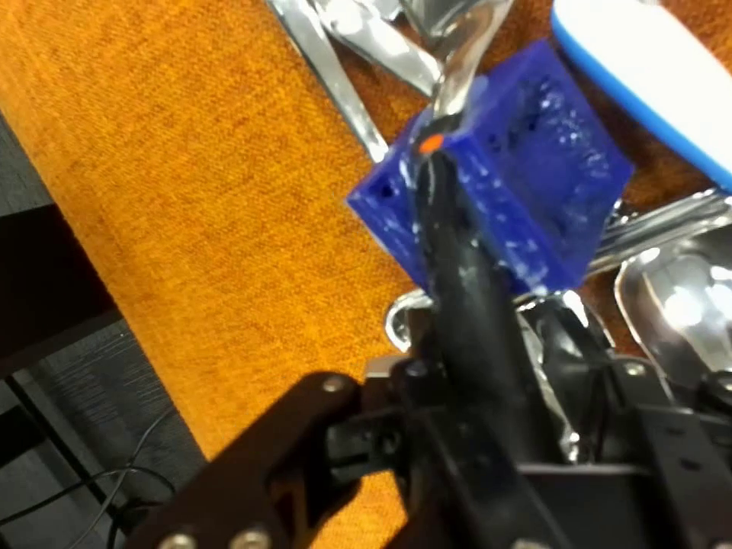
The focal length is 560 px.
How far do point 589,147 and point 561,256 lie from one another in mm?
30

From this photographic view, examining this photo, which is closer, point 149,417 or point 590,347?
point 590,347

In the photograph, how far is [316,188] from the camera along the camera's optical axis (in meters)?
0.186

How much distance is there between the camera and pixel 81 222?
0.819ft

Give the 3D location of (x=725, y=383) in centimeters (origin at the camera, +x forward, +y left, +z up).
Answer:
(11.6, -7.7, -2.3)

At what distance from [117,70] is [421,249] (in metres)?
0.149

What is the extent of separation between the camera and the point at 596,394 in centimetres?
13.1

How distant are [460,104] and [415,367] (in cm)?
5.8

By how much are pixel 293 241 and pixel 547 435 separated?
0.116 m

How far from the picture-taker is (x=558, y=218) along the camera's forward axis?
0.383 ft

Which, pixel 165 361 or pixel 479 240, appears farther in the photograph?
pixel 165 361

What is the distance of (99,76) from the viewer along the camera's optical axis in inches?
8.31

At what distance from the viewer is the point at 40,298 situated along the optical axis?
1.040 feet

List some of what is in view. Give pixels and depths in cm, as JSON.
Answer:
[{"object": "white-and-blue utensil handle", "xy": [684, 98], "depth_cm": 11.6}, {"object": "black handle", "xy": [475, 304], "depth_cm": 11.3}, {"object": "blue block", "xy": [548, 168], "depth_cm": 11.8}]

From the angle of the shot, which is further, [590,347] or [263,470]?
[590,347]

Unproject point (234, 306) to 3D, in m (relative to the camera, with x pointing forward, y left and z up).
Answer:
(0.221, 0.051, -0.012)

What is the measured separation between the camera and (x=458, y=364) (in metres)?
0.115

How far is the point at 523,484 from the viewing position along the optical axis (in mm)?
80
